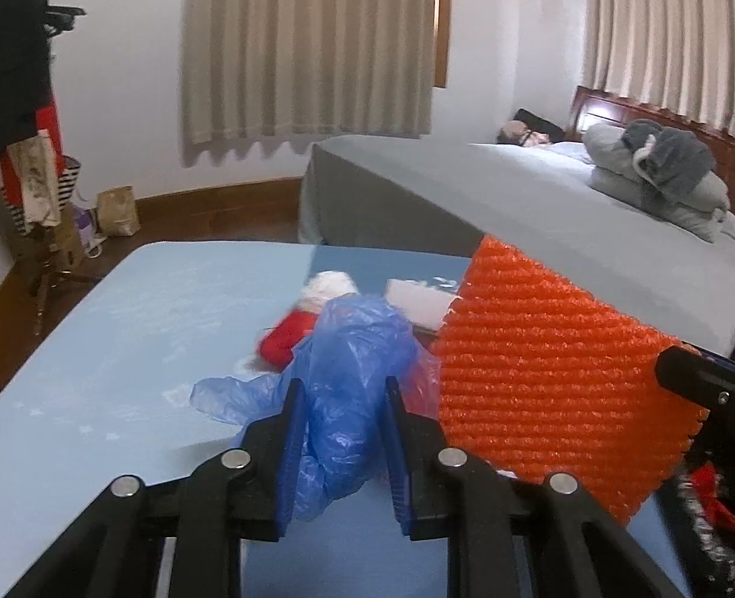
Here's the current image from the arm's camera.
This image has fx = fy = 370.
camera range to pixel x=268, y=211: 2.07 m
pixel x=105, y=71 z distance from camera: 1.26 m
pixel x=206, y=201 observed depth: 1.90 m
